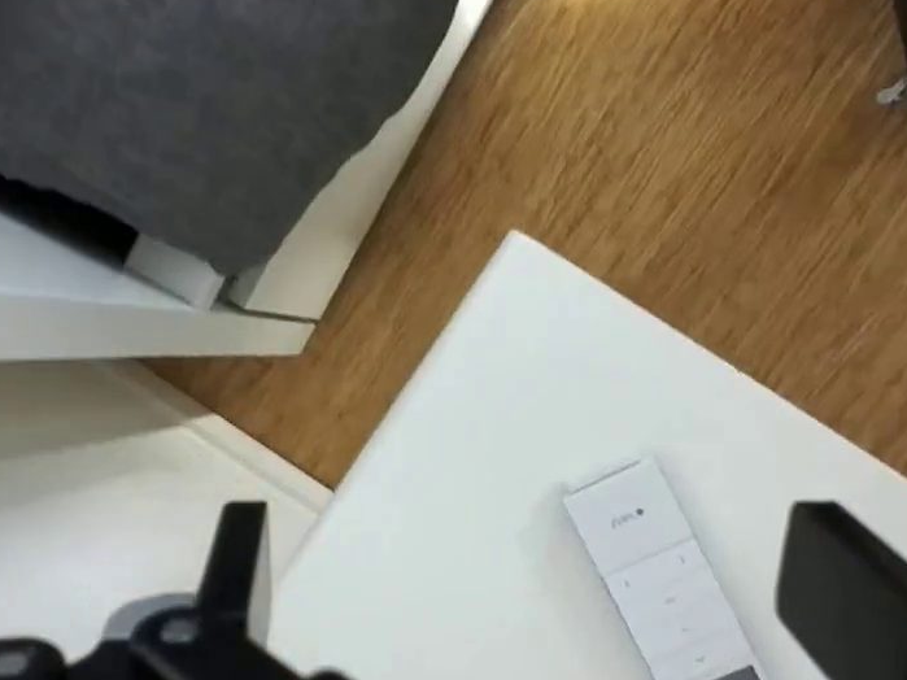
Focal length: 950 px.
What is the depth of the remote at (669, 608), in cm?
39.1
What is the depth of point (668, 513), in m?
0.395
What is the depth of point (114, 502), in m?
0.749
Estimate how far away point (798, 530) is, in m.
0.156
